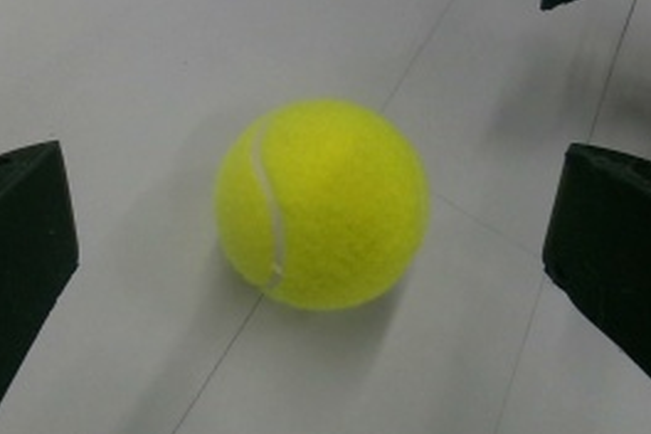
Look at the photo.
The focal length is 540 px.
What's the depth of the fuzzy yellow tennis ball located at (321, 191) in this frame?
Maybe 6 inches.
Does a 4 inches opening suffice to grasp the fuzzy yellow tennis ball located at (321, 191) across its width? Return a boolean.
true
